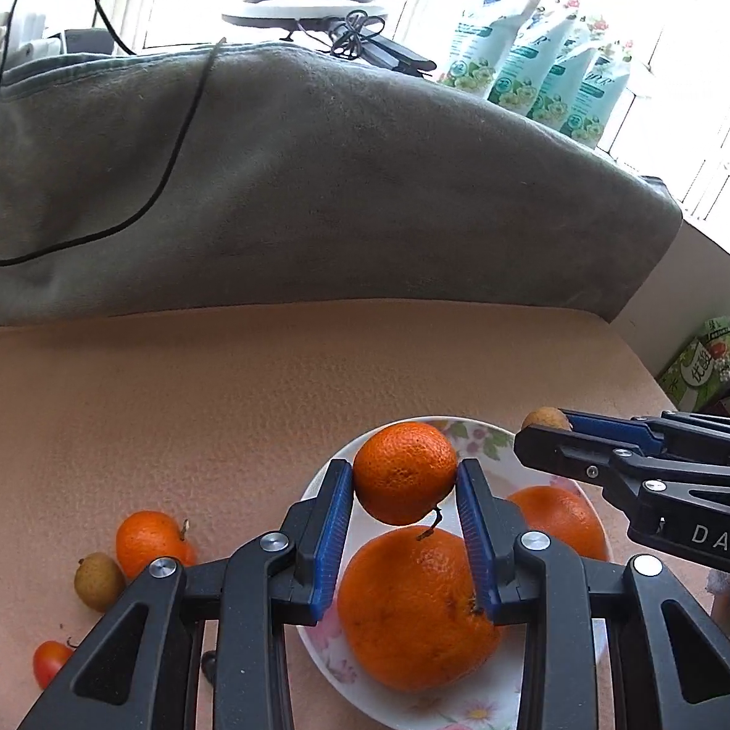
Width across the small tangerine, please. Approximately 35 millimetres.
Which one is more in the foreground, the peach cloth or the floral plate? The floral plate.
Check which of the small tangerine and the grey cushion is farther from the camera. The grey cushion.
